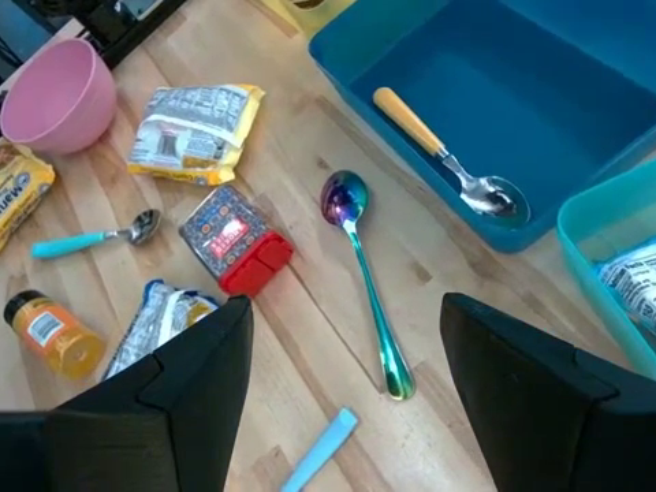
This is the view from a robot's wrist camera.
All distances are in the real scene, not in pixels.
**Question:** The point at <578, 82> and the point at <395, 71>: distance?
**Answer:** 16 cm

**Question:** Which is the more faraway one, the point at <440, 56> or the point at <8, 84>?
**Answer:** the point at <8, 84>

**Question:** Tell me which of the point at <578, 82> and the point at <395, 71> is more distant from the lens.
**Answer:** the point at <395, 71>

**Question:** Is the point at <439, 298> or is the point at <163, 459> the farther one from the camera?
**Answer:** the point at <439, 298>

**Question:** If you stretched a string from the point at <8, 84> straight to the point at <163, 459>, how long would it be?
**Answer:** 83 cm

